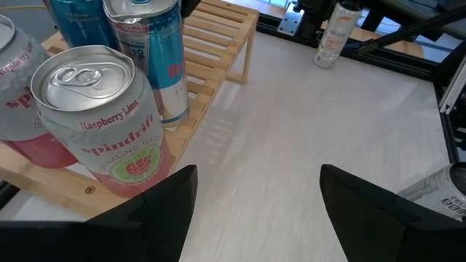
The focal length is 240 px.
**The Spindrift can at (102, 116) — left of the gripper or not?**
yes

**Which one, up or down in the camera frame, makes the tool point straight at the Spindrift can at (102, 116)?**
up

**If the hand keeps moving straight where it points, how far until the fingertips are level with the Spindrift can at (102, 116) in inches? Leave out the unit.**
1.0

